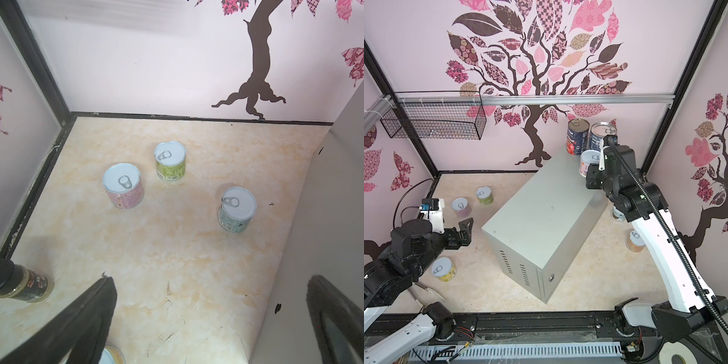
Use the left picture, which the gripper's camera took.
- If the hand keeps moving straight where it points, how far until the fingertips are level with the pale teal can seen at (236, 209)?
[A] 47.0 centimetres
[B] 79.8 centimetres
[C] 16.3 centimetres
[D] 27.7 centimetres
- D
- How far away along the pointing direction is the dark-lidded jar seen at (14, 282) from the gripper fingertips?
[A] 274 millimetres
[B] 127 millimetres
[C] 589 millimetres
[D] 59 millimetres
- B
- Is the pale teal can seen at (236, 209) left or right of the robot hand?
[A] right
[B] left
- A
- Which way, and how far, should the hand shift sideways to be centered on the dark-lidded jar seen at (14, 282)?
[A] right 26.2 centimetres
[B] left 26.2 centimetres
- B
